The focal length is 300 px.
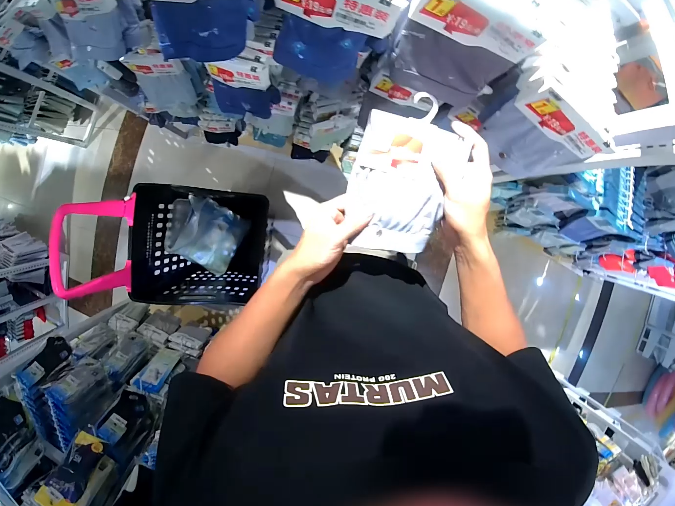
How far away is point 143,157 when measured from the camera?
149.9 cm

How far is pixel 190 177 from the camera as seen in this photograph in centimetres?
153.7

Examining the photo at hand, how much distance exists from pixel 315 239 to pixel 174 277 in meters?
1.063

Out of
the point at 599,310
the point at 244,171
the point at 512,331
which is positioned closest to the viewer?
the point at 512,331

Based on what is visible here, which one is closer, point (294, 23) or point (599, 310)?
point (294, 23)

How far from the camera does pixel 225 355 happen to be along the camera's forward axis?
368 mm

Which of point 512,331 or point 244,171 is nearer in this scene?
point 512,331

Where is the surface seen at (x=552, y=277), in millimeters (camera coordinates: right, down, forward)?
(1595, 154, 1807)

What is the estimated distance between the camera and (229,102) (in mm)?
514

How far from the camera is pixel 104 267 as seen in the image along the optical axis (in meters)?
1.548

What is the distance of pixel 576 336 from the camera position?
2022 mm

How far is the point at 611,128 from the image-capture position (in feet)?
0.736

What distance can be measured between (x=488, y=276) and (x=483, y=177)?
0.405ft

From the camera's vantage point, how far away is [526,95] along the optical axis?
257 mm

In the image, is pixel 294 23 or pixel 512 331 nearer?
pixel 294 23

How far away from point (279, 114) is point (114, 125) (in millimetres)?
1661

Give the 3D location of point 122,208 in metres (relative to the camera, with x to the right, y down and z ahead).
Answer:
(-0.700, -0.159, 0.781)

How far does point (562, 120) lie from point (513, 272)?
5.583 ft

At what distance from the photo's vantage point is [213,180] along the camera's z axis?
1.530 meters

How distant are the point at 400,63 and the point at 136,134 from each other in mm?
1867

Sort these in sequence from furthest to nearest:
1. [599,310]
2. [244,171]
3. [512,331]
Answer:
[599,310], [244,171], [512,331]

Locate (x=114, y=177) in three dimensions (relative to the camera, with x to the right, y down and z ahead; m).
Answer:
(-1.440, -0.515, 1.494)

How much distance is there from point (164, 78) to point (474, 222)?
1.991 ft
